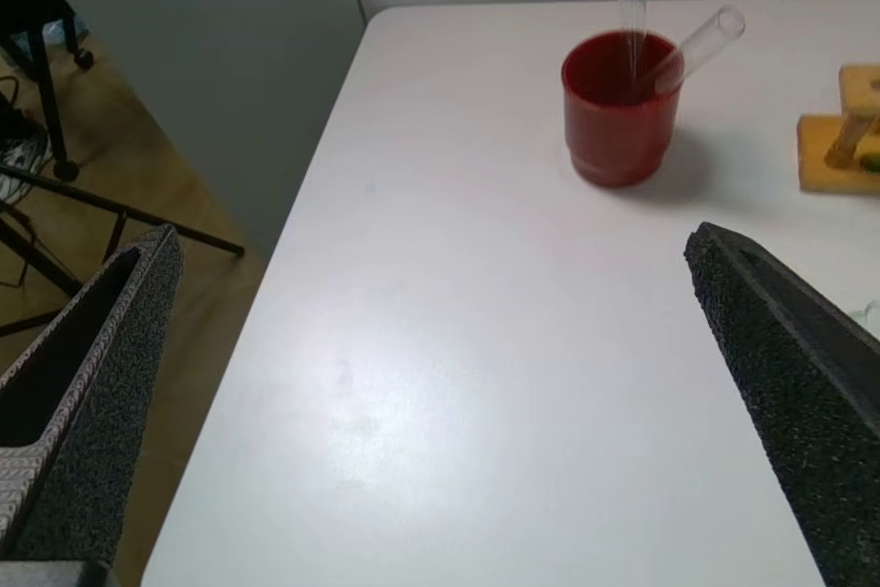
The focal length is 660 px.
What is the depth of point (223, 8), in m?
0.773
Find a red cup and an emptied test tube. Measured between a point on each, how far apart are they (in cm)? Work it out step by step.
Red cup: at (620, 124), depth ~ 44.1 cm
Emptied test tube: at (719, 32), depth ~ 40.2 cm
Offset across the image ~ 6.9 cm
Depth offset = 44.1 - 40.2 = 3.9 cm
Straight-line distance = sqrt(offset across the image**2 + depth offset**2) = sqrt(6.9**2 + 3.9**2) = 7.9 cm
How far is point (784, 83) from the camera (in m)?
0.523
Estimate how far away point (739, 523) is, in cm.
36.6
